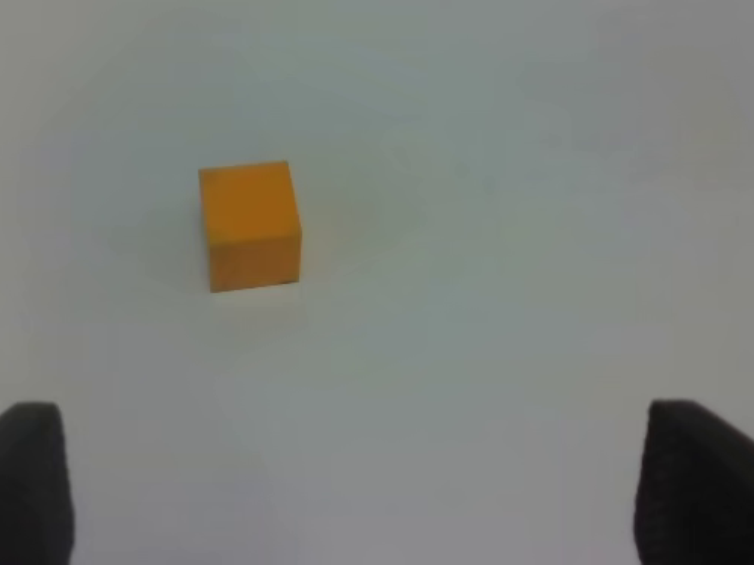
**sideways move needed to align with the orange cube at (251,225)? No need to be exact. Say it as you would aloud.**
left by four centimetres

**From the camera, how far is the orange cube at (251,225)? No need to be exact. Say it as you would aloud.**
thirty-eight centimetres

